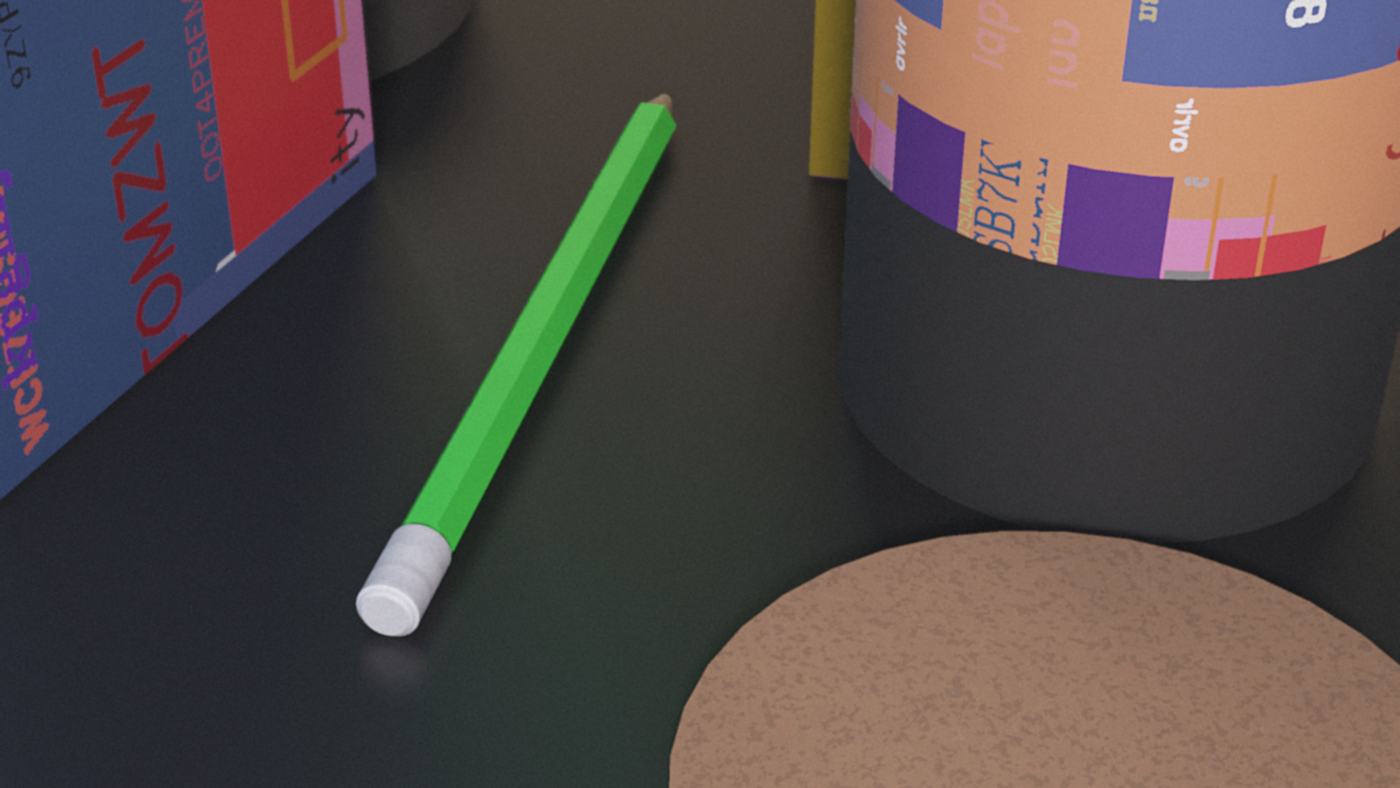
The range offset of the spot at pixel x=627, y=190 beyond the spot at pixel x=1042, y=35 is four inches.
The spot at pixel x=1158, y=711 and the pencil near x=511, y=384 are four inches apart.
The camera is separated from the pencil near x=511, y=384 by twelve inches.
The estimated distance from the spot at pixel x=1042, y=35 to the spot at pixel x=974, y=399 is two inches.
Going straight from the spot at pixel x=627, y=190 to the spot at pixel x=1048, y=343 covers four inches.
